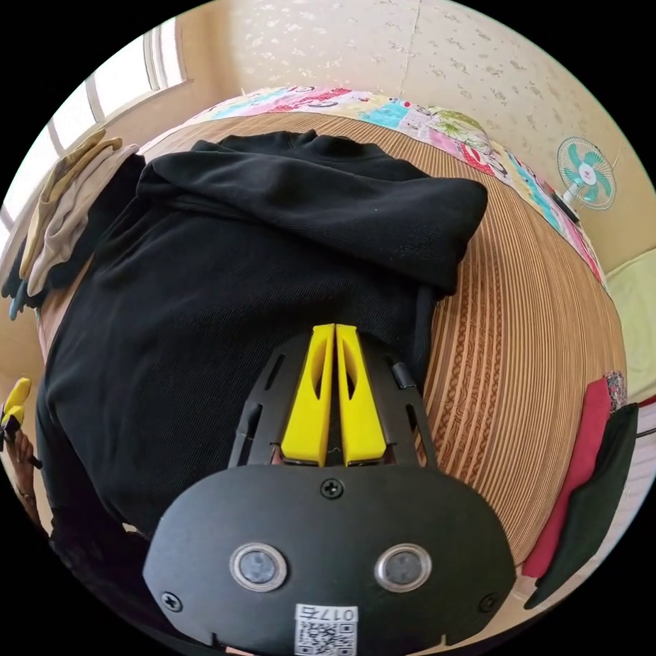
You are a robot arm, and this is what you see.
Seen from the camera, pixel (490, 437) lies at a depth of 0.132 m.
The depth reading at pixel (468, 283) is 0.196 m.
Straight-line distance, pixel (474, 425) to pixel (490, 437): 0.026 m.
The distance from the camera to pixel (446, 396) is 0.150 m.
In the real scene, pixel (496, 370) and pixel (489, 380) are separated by 0.015 m, point to point.
